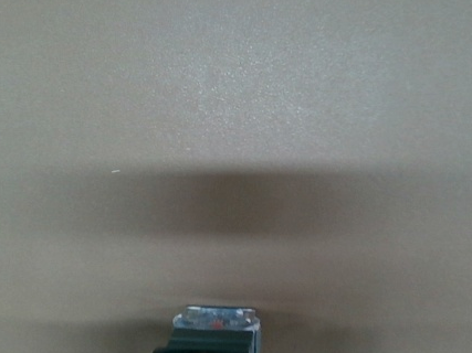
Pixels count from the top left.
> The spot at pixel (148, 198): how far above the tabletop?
0.0 cm.
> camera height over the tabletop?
18.6 cm.
